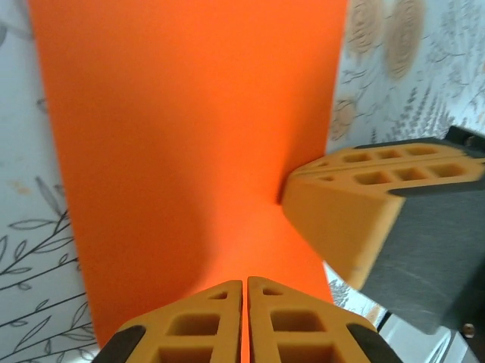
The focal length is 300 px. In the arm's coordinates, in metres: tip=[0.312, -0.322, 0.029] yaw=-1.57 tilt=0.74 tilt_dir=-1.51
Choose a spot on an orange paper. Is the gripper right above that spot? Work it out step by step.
Orange paper: pixel (187, 103)
Spot straight below the gripper: (216, 269)
Gap right in the image ≈ -0.007 m
Gap up in the image ≈ 0.058 m
Image right, in the arm's axes = (cos(yaw), sin(yaw)) = (cos(-1.57), sin(-1.57)) = (0.001, -1.000)
Image up, in the arm's axes = (-sin(yaw), cos(yaw)) = (1.000, 0.001)
Move = gap right × image right + gap up × image up = -0.007 × (0.001, -1.000) + 0.058 × (1.000, 0.001) = (0.058, 0.007) m
Target = tip + move = (0.312, -0.322) + (0.058, 0.007) = (0.370, -0.315) m
Distance to move = √(0.058² + 0.007²) = 0.058 m
Lined up (within 0.02 m)? 0.058 ≥ 0.02, so no
